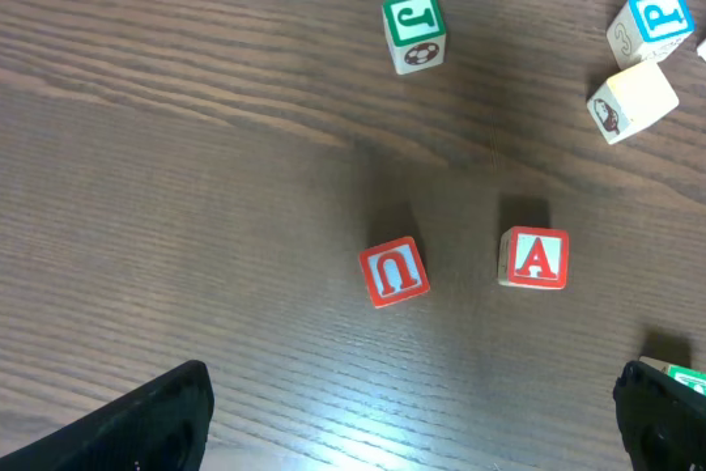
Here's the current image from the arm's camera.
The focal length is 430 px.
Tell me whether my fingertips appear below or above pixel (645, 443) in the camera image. above
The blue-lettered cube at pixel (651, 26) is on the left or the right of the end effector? right
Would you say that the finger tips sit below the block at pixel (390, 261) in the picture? yes
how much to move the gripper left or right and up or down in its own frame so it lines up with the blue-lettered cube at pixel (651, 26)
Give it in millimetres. right by 134 mm, up by 74 mm
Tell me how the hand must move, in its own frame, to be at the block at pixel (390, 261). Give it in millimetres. left by 9 mm, down by 35 mm, forward by 119 mm
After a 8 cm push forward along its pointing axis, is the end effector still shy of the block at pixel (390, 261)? yes
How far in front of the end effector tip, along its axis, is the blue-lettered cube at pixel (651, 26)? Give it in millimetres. 189 mm
